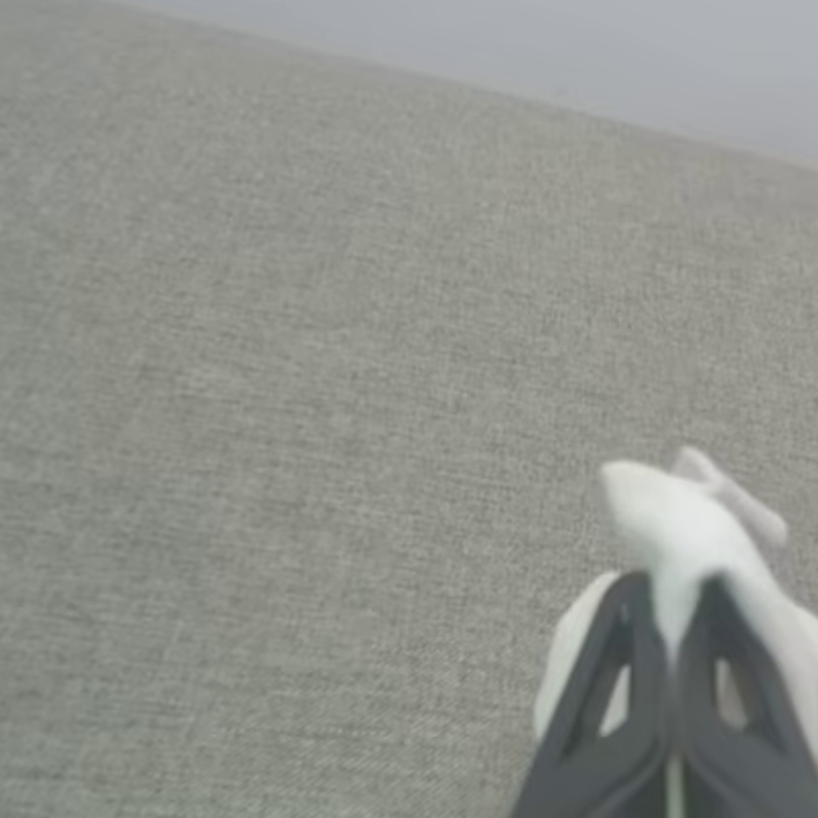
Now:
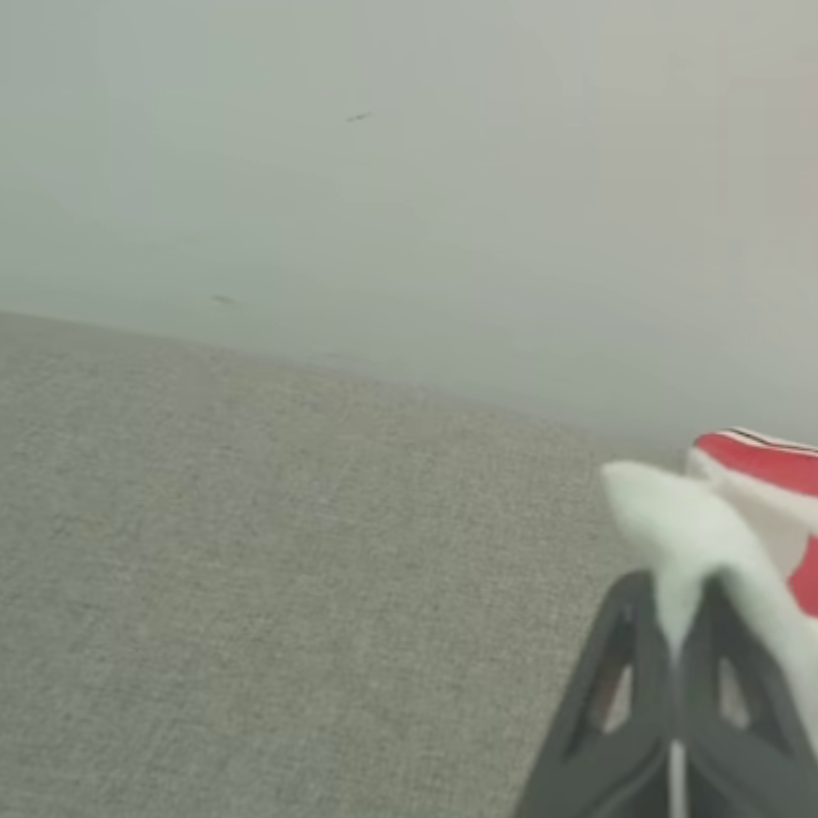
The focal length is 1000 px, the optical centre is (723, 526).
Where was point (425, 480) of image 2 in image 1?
[148, 67]
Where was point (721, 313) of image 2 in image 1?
out of view
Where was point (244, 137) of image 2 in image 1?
out of view
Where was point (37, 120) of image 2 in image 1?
out of view
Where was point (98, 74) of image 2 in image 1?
out of view
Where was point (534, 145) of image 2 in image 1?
out of view
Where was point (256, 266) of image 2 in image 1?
out of view
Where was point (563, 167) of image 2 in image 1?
out of view
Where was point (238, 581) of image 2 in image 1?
out of view
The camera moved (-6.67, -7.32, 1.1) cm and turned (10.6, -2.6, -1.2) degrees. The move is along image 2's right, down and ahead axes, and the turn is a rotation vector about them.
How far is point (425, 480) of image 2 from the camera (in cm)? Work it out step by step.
Match in image 1: (148, 67)
Lens distortion: too large to triangulate
Estimated depth: about 32.8 cm
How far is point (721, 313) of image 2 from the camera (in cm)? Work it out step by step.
Match in image 1: out of view, so can't triangulate
Estimated depth: about 51.5 cm
